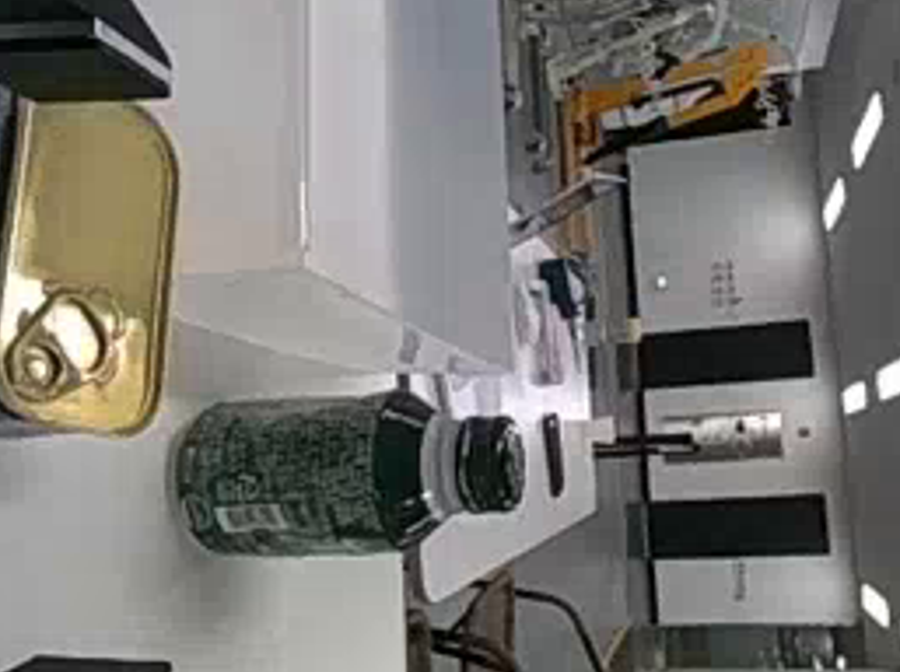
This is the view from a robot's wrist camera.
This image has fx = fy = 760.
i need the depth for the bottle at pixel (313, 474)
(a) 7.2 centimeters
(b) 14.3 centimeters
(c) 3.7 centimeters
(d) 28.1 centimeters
(d)
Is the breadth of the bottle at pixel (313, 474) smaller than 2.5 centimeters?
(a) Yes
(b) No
(b)
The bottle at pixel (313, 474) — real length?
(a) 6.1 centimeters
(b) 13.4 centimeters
(b)
